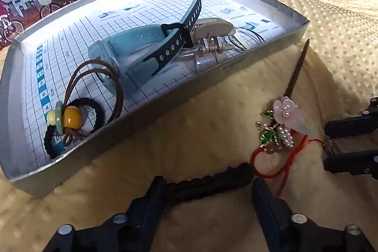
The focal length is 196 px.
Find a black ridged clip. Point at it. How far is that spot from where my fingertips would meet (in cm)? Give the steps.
Where the fingertips would meet: at (208, 183), depth ≈ 13.1 cm
Black ridged clip: at (209, 185), depth ≈ 11.1 cm
Ahead = object depth - fingertip depth = 11.1 - 13.1 = -2.0 cm
Right of the fingertips ≈ 0.1 cm
Down from the fingertips ≈ -0.3 cm
Total distance = √(ahead² + right² + down²) = √((-2.0)² + 0.1² + (-0.3)²) = 2.0 cm
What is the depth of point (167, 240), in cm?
9.3
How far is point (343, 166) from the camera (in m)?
0.124
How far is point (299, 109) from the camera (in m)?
0.152
